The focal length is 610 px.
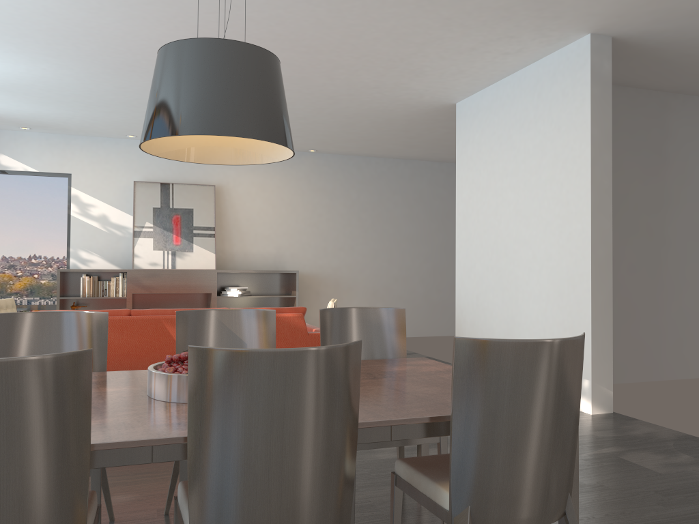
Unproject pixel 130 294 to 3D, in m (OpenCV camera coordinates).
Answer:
(-3.10, 0.53, 8.54)

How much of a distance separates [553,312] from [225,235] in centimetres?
577

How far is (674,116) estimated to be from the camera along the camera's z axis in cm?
667

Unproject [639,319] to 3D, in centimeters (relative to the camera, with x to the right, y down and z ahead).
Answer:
(310, 67, 645)

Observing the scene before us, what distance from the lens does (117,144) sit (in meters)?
9.16

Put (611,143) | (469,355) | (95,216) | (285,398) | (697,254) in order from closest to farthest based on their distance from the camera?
(285,398), (469,355), (611,143), (697,254), (95,216)

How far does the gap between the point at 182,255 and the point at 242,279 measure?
1.02m

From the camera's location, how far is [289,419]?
152 centimetres

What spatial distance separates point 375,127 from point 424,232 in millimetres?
2960

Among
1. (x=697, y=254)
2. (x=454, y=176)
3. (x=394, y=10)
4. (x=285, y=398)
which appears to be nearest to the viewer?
(x=285, y=398)

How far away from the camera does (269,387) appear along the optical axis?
149cm

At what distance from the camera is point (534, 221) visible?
5691 millimetres

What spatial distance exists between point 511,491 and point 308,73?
5.07 meters

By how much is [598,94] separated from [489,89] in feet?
5.23

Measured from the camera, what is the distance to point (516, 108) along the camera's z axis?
5995mm

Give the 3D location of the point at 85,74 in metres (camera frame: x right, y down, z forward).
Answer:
(-2.68, -1.86, 6.16)

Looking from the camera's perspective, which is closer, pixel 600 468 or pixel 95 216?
pixel 600 468

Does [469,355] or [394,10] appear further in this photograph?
[394,10]

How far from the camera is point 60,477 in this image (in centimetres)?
141

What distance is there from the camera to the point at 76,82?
6449 millimetres

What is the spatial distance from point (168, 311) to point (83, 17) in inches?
95.0

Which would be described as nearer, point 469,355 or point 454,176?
point 469,355

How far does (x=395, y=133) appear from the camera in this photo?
8.71m
